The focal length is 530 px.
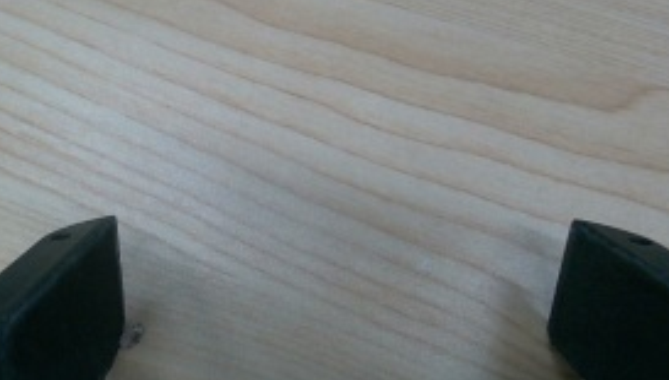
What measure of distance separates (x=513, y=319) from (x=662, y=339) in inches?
1.41

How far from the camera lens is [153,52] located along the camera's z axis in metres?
0.133

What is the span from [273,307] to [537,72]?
0.293 ft

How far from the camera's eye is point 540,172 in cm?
12.4

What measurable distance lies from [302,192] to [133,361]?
0.160 feet

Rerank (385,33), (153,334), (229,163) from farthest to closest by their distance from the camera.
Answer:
(385,33) > (229,163) > (153,334)

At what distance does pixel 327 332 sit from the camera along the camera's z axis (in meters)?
0.101

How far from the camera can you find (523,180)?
0.123m

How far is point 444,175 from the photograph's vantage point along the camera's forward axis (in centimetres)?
12.2

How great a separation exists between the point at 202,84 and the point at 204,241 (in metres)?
0.042

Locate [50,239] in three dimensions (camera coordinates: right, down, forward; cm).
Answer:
(-4.3, 0.7, 7.7)

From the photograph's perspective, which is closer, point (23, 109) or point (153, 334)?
point (153, 334)

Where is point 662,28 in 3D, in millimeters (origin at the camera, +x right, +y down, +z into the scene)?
(86, -42, 151)

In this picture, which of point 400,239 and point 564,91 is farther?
point 564,91

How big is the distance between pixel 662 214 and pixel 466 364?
0.187ft

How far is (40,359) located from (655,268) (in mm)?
81

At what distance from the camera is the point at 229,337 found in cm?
9.9

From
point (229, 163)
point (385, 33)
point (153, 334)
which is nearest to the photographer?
point (153, 334)

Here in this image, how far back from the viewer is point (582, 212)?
0.394ft

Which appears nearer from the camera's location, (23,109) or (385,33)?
(23,109)

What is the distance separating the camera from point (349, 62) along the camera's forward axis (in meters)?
0.137

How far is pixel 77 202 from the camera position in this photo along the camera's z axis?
110 millimetres

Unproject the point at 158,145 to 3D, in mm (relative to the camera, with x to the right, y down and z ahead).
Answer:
(-40, -10, 119)
